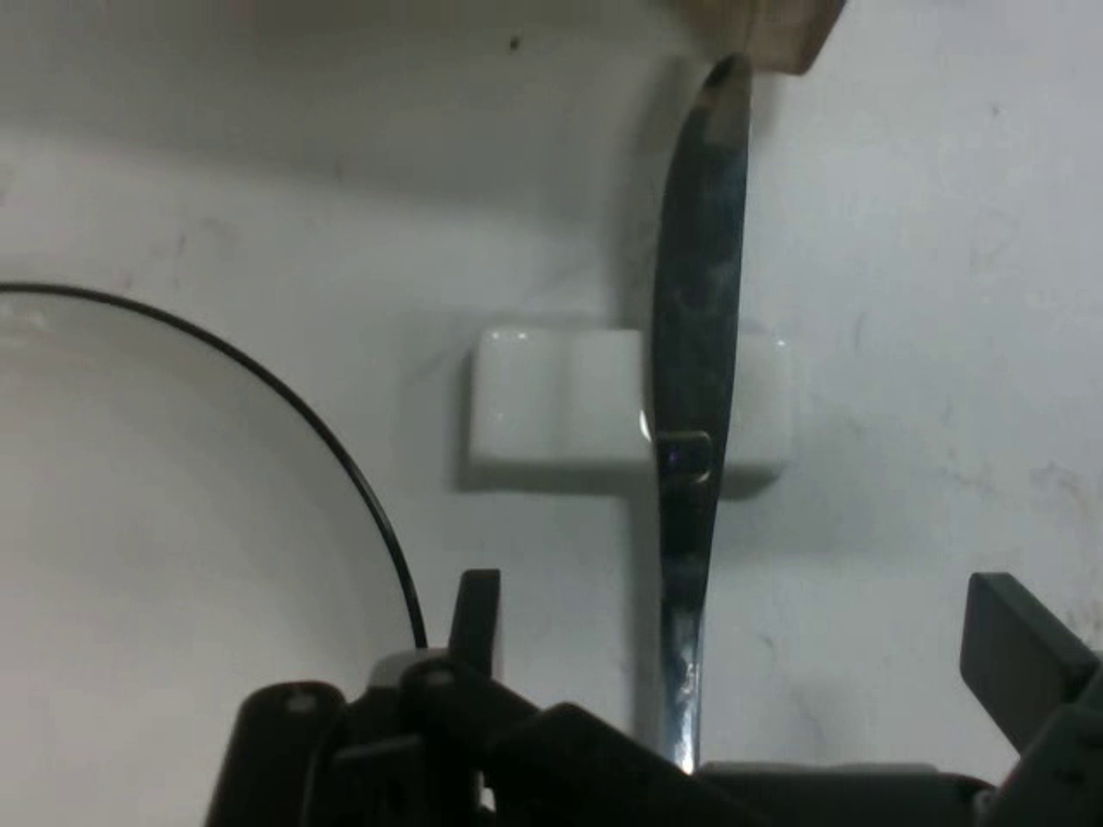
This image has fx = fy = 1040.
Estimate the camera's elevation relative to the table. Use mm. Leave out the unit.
239

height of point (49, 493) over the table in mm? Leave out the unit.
0

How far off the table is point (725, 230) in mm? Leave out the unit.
21

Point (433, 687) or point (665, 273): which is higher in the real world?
point (433, 687)

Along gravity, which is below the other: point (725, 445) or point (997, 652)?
point (725, 445)

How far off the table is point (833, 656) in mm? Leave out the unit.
0

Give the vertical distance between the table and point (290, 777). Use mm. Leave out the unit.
129

